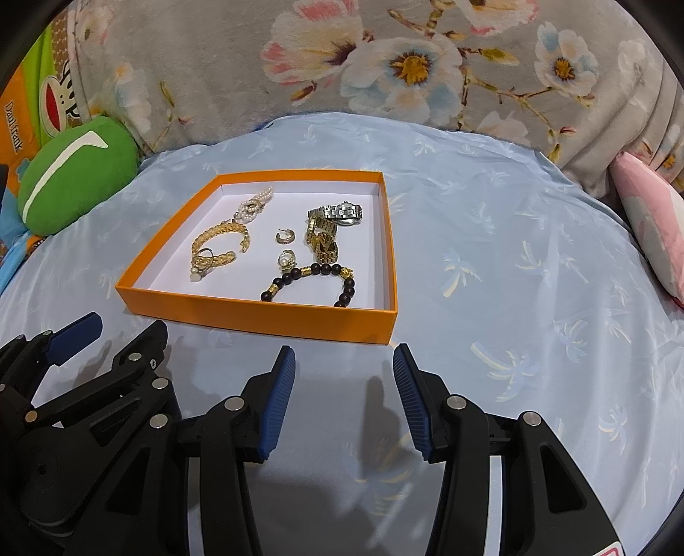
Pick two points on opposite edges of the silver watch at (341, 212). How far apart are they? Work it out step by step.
Physical size ≈ 3.9 cm
Edges: (323, 206), (361, 219)
Size in pixels = √((361 - 323)² + (219 - 206)²) = 40 px
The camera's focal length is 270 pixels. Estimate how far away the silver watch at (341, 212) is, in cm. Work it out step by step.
Distance from the camera = focal length · physical size / size in pixels = 270 · 3.9 / 40 = 26.3 cm
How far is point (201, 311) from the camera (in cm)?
15.3
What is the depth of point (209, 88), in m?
0.355
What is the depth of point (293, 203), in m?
0.289
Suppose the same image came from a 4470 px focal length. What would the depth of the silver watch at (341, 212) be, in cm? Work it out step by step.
Distance from the camera = focal length · physical size / size in pixels = 4470 · 3.9 / 40 = 435.8 cm
